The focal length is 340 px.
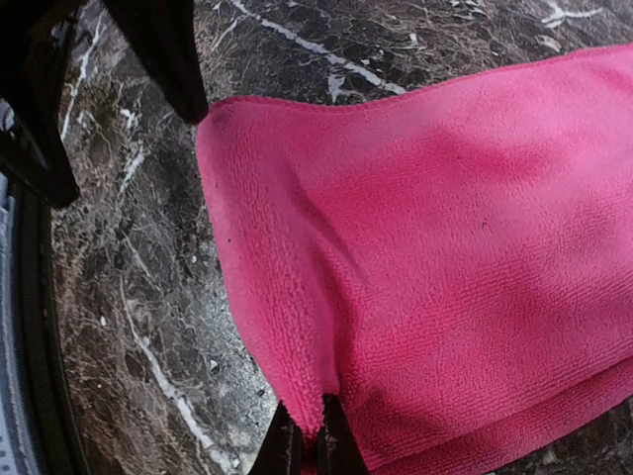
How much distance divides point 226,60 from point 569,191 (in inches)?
7.81

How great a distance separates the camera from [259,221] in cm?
10.4

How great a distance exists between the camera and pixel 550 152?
10.5 cm

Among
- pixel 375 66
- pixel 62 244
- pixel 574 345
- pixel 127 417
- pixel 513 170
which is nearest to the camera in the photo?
pixel 574 345

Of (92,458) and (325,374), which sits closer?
(325,374)

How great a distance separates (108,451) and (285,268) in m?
0.137

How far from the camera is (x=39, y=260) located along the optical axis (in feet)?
0.597

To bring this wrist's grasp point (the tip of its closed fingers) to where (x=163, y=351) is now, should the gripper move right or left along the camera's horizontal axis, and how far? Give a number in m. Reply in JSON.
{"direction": "left", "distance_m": 0.064}

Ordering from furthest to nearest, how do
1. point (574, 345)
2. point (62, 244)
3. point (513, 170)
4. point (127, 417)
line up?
point (62, 244) > point (127, 417) > point (513, 170) > point (574, 345)

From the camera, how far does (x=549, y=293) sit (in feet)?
0.297

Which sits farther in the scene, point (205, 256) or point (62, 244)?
point (62, 244)

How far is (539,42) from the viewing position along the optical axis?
139mm

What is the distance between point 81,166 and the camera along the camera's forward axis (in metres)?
0.198

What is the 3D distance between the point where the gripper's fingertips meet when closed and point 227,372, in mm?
45

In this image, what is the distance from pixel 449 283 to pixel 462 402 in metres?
0.038

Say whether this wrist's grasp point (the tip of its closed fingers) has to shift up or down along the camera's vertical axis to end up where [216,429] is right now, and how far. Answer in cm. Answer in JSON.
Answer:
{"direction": "down", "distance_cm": 2.5}

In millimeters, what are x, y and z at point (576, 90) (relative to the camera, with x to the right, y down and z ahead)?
(126, -69, 113)

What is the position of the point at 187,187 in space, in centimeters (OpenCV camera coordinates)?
(-6.0, -2.5, 16.2)

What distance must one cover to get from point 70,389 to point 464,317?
19.4 centimetres

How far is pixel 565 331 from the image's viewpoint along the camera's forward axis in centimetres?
8.5

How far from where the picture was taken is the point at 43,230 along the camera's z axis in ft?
0.625

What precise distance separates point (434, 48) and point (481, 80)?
45 millimetres

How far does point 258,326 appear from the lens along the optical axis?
91 millimetres

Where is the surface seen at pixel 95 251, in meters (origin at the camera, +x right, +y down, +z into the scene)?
(-0.120, 0.008, 0.167)

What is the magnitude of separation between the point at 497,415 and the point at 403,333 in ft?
0.137

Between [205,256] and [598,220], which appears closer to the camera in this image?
[598,220]

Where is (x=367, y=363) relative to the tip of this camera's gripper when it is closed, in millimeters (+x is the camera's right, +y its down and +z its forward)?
(18, -13, 6)
